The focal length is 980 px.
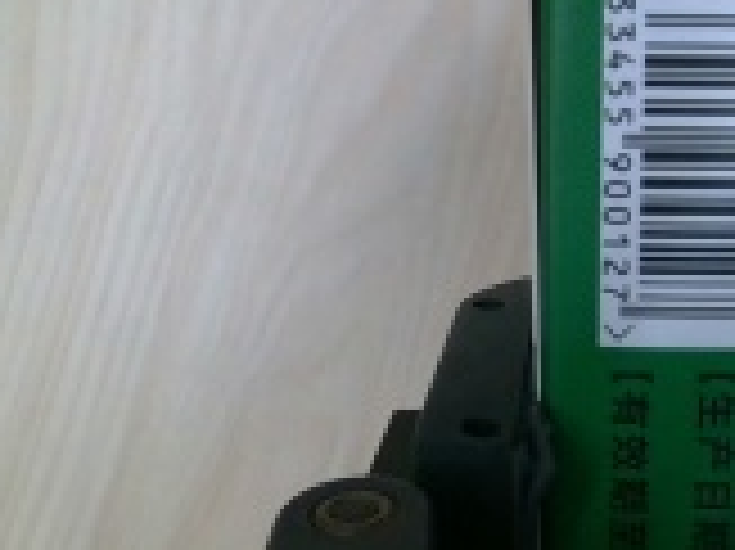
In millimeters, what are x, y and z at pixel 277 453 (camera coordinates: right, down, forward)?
(-24, 52, 298)

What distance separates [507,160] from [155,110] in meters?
0.097

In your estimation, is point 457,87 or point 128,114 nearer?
point 457,87

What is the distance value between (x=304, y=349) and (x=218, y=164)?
5.6 cm

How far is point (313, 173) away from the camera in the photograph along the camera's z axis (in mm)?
277

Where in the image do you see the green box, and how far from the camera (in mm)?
(728, 223), 75 mm

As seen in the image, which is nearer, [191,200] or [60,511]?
[191,200]

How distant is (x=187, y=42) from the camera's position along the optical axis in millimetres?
280

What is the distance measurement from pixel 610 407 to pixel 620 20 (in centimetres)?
3.1

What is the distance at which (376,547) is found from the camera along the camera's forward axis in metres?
0.069

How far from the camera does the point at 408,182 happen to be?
10.63 inches

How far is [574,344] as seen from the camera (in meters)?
0.079

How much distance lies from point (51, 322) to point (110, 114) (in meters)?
0.064

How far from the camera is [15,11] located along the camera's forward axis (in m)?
0.292

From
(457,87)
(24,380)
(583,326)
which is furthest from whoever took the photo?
(24,380)

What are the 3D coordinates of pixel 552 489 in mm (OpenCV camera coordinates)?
(16, 18, 81)

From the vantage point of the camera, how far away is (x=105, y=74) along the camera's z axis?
0.947ft

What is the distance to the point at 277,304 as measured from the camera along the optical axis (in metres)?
0.288
